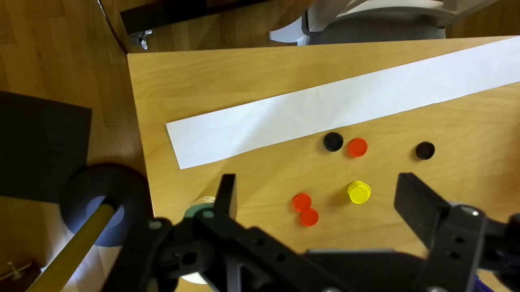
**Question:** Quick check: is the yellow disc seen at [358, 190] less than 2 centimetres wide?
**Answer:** no

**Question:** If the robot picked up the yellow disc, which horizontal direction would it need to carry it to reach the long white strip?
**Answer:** left

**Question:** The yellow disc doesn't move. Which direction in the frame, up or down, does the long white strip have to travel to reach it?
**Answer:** down

